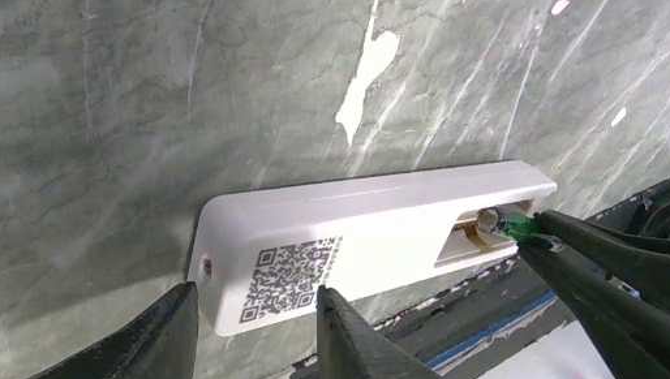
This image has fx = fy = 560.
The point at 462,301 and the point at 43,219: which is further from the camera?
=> point at 462,301
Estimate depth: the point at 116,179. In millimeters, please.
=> 125
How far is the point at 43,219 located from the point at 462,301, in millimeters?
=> 224
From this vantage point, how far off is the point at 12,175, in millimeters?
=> 109
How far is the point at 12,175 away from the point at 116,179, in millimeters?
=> 23
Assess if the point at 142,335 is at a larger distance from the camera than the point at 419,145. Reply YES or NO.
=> NO.
